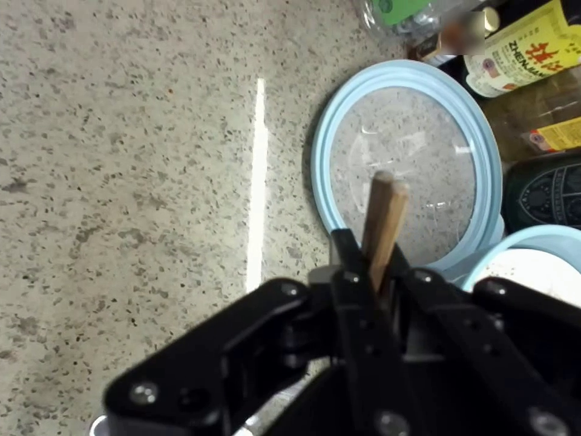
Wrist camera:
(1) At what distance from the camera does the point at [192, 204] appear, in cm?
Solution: 30.3
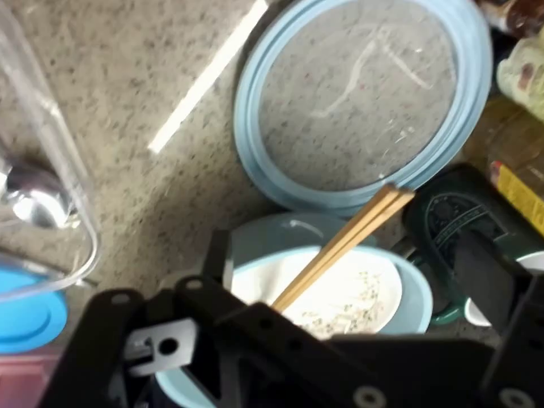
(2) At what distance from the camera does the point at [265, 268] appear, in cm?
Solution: 36.9
